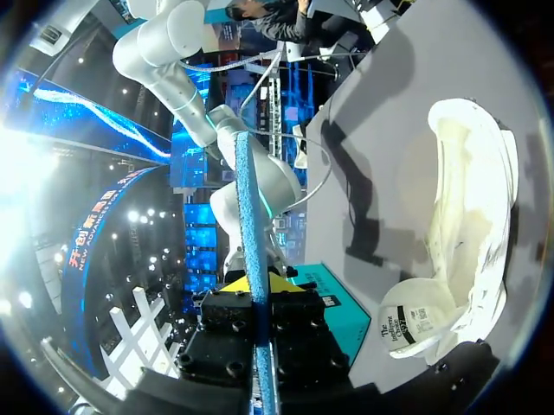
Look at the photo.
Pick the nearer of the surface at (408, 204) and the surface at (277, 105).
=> the surface at (408, 204)
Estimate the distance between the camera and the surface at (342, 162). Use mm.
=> Maybe 504 mm.
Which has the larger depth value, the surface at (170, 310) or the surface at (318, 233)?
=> The surface at (170, 310) is further.
